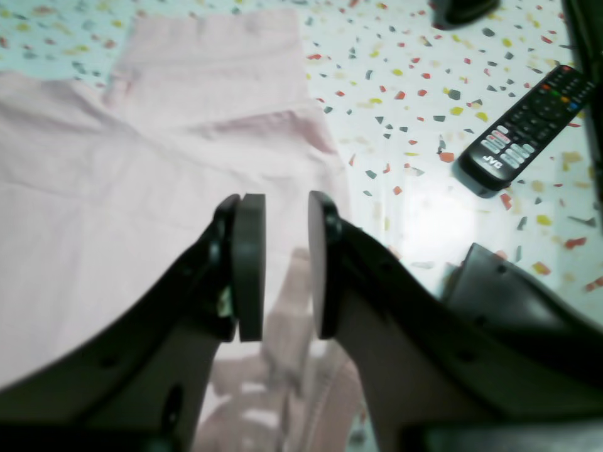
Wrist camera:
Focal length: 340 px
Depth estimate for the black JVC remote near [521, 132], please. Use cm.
30.9 cm.
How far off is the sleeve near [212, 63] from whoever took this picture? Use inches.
13.3 in.
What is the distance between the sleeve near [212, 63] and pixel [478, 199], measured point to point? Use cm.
28.0 cm.
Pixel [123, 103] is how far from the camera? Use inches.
12.2 in.
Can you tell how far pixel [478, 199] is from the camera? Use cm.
30.2 cm.
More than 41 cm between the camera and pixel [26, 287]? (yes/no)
No.
